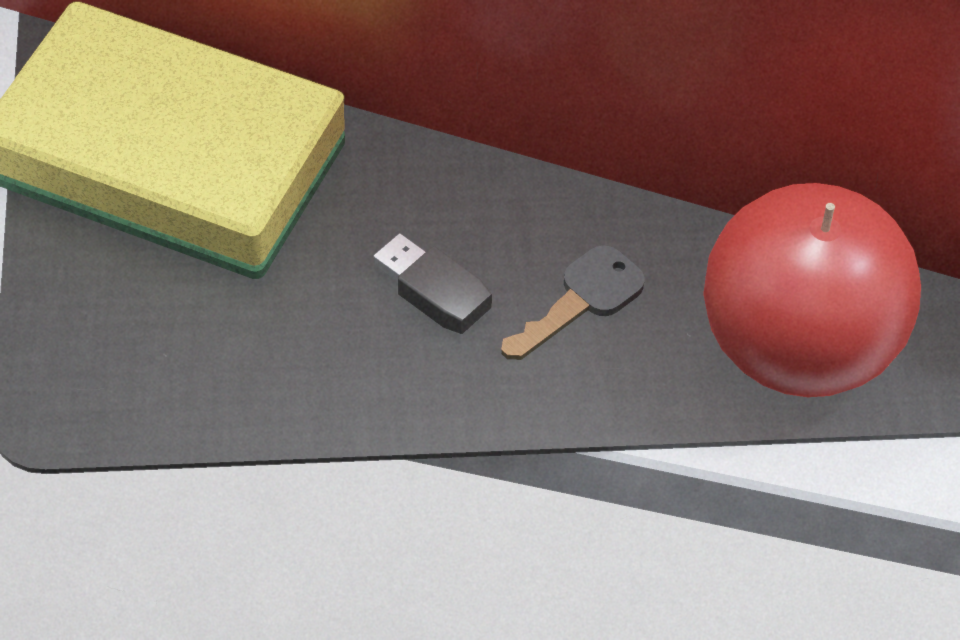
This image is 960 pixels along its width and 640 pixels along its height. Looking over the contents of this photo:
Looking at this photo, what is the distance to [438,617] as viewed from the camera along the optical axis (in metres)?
1.646

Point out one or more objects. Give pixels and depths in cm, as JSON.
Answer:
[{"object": "plug", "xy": [435, 284], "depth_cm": 73.4}]

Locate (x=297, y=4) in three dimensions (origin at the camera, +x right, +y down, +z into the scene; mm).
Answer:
(-57, -99, 757)

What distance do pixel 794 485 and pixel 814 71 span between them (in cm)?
12.1

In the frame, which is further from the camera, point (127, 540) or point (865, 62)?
point (127, 540)

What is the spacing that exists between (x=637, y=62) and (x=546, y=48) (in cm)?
2.9

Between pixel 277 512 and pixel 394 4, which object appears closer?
pixel 394 4

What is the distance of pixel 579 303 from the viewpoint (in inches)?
29.10

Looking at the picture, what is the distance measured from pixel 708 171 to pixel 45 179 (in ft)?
0.673

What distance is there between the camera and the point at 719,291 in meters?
0.698

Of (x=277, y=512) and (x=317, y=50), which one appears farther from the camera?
(x=277, y=512)

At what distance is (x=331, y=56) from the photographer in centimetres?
77.1

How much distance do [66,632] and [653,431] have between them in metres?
0.991

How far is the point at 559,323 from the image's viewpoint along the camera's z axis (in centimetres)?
73.4

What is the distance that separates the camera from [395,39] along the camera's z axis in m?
0.754

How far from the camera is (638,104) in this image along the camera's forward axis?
0.739 metres

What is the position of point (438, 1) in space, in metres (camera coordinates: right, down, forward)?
(-0.013, -0.096, 0.734)

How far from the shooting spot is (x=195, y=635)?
5.360 ft
